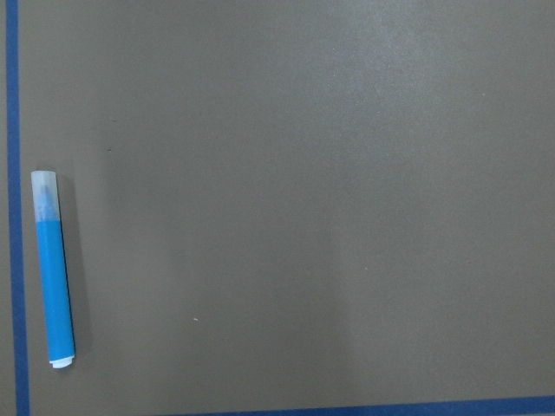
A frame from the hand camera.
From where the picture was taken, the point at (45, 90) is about 29.5 cm away.
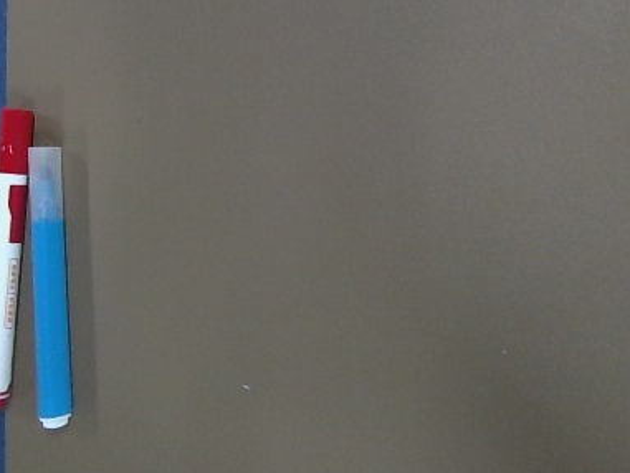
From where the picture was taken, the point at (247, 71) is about 34.4 cm away.
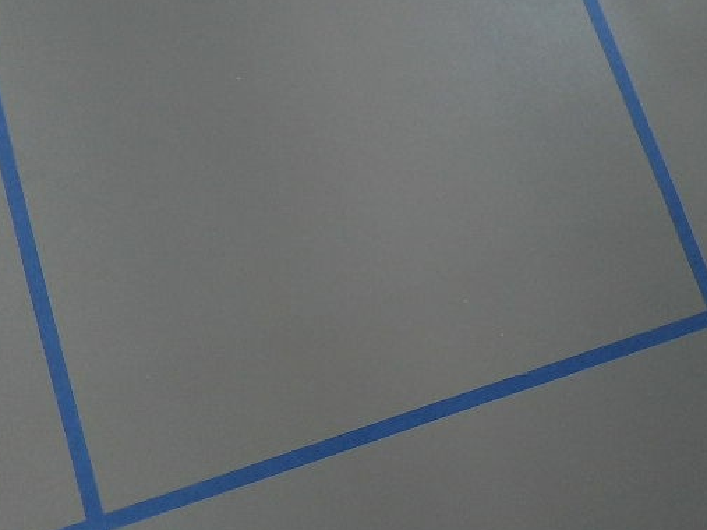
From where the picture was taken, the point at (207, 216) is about 41.8 cm away.
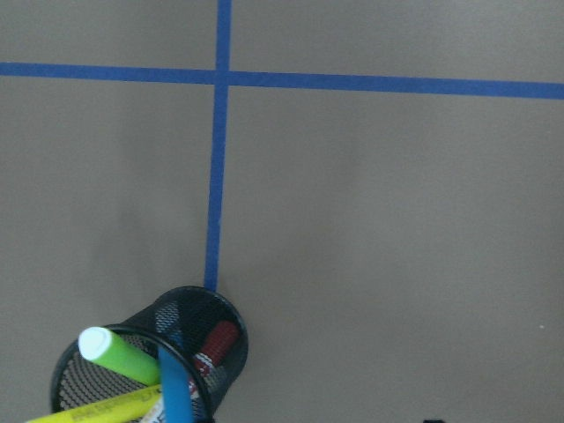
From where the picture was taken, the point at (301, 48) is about 27.7 cm away.
